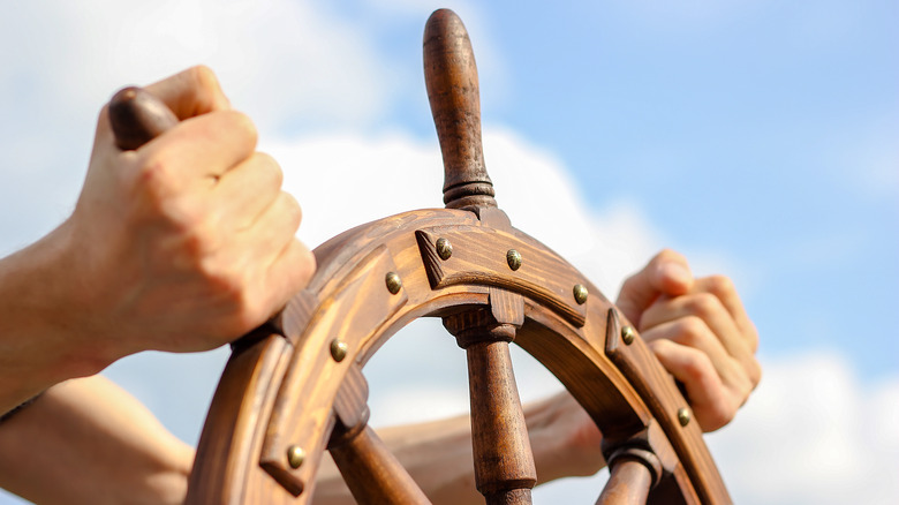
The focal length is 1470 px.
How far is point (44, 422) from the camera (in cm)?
115.1
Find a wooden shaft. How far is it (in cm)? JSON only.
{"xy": [456, 111], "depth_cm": 92.8}
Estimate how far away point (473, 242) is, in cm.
87.0
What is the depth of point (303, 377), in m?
0.747
